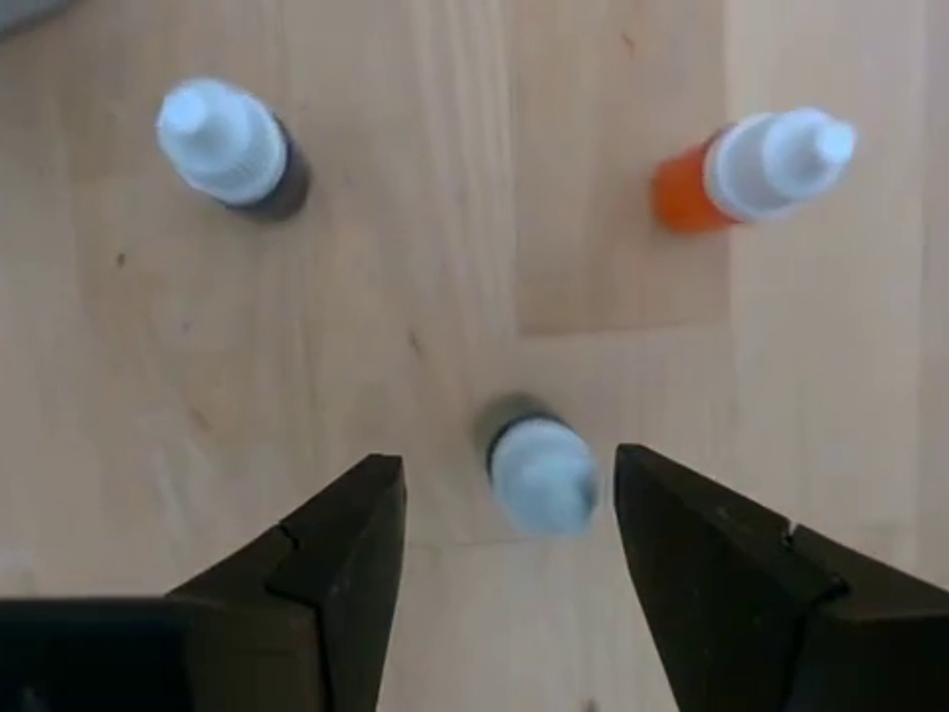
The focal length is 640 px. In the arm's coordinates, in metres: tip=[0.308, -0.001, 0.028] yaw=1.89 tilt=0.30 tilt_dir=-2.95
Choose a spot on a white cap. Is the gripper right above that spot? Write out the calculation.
White cap: pixel (540, 455)
Where the gripper would land: (510, 468)
Gap right in the image ≈ 0.004 m
Gap up in the image ≈ 0.004 m
Image right, in the arm's axes = (cos(yaw), sin(yaw)) = (cos(1.89), sin(1.89)) = (-0.314, 0.949)
Image up, in the arm's axes = (-sin(yaw), cos(yaw)) = (-0.949, -0.314)
Move = gap right × image right + gap up × image up = 0.004 × (-0.314, 0.949) + 0.004 × (-0.949, -0.314) = (-0.005, 0.003) m
Target = tip + move = (0.308, -0.001) + (-0.005, 0.003) = (0.303, 0.002) m
Length of the move = √((-0.005)² + 0.003²) = 0.006 m
Lined up (within 0.02 m)? 0.006 < 0.02, so yes
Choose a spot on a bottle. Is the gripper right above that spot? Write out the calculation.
Bottle: pixel (230, 147)
Where the gripper would land: (510, 468)
Gap right in the image ≈ -0.043 m
Gap up in the image ≈ 0.051 m
Image right, in the arm's axes = (cos(yaw), sin(yaw)) = (cos(1.89), sin(1.89)) = (-0.314, 0.949)
Image up, in the arm's axes = (-sin(yaw), cos(yaw)) = (-0.949, -0.314)
Move = gap right × image right + gap up × image up = -0.043 × (-0.314, 0.949) + 0.051 × (-0.949, -0.314) = (-0.035, -0.057) m
Target = tip + move = (0.308, -0.001) + (-0.035, -0.057) = (0.273, -0.058) m
Length of the move = √((-0.035)² + (-0.057)²) = 0.067 m
Lined up (within 0.02 m)? 0.067 ≥ 0.02, so no
